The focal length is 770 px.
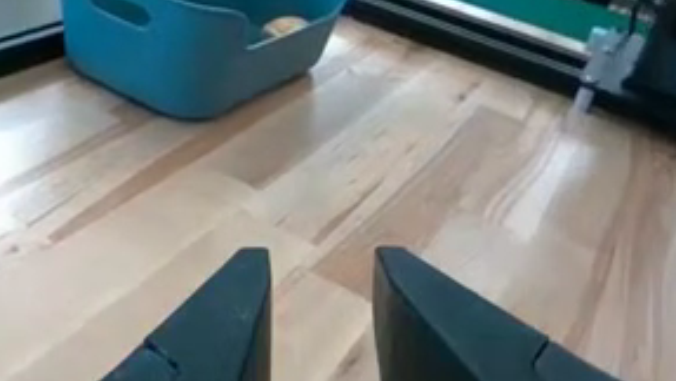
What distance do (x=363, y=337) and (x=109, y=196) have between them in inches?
5.74

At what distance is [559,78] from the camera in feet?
2.196

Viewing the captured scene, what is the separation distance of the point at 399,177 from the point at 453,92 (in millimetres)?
167

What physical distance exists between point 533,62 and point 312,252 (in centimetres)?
36.9

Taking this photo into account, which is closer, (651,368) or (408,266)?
(408,266)

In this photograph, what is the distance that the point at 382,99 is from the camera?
1.869 ft

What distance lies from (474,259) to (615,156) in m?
0.219

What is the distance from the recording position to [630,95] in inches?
25.27

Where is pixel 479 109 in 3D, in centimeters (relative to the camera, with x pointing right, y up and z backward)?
(10.6, 6.3, -59.5)

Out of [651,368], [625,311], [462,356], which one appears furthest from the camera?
[625,311]

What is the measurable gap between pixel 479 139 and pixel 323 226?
18.6cm

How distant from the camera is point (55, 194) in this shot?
368mm

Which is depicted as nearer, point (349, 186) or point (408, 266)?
point (408, 266)

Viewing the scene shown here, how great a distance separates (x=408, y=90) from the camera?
596 millimetres

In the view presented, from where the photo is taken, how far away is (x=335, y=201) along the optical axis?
43.0 cm

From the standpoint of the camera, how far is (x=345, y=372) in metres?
0.316

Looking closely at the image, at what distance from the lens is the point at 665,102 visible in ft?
2.105

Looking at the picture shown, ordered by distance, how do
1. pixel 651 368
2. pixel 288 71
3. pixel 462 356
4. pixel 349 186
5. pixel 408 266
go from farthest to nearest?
pixel 288 71
pixel 349 186
pixel 651 368
pixel 408 266
pixel 462 356

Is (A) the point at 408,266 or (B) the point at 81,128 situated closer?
(A) the point at 408,266

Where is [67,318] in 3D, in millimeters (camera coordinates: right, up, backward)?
(-109, -52, -300)

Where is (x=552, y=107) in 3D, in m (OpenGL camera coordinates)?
(0.171, 0.068, -0.635)

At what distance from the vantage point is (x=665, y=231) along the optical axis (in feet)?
1.614
